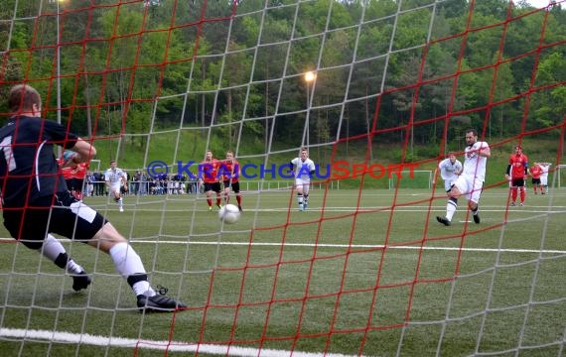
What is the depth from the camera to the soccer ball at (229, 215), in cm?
766.0
